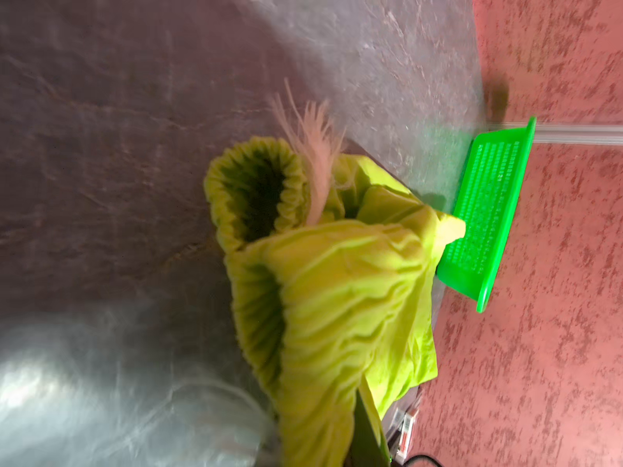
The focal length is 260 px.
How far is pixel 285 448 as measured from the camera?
0.207ft

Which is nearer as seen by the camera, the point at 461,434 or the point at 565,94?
the point at 565,94

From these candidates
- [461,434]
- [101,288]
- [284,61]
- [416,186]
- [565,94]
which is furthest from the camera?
[461,434]

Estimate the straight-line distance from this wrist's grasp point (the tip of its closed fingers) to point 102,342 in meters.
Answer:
0.08

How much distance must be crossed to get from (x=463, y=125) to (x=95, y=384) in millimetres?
565

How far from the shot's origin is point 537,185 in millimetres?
668

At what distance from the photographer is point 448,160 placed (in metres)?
0.45

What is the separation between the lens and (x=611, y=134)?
0.58 meters

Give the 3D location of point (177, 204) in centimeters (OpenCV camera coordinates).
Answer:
(-5.7, -1.2, 11.4)

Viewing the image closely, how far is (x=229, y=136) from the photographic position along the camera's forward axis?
0.410 feet

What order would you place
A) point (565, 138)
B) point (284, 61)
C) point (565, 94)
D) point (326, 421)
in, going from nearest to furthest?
point (326, 421)
point (284, 61)
point (565, 94)
point (565, 138)

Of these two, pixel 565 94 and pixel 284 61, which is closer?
pixel 284 61

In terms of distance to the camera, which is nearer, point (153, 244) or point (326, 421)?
point (326, 421)

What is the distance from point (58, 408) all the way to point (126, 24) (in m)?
0.13

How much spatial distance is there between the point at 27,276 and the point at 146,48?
0.08 m

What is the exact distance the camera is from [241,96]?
0.411 feet

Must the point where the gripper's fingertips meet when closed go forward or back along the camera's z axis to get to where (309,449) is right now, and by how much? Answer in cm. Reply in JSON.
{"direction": "back", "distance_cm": 3.3}

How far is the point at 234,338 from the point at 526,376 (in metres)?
0.81

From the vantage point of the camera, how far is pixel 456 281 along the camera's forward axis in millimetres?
525

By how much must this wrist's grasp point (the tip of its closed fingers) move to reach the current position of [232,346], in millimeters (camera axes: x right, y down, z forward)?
(-48, 11, 60)

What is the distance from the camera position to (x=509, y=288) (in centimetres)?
68.1

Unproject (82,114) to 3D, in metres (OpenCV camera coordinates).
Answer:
(-0.072, -0.035, 0.085)

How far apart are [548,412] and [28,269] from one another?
0.93 m

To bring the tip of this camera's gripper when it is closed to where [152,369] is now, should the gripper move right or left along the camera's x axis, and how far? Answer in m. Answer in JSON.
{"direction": "left", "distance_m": 0.074}

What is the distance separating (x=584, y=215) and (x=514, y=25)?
473 mm

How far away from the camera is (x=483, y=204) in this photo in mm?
506

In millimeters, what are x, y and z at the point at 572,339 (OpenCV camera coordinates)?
(616, 233, 601)
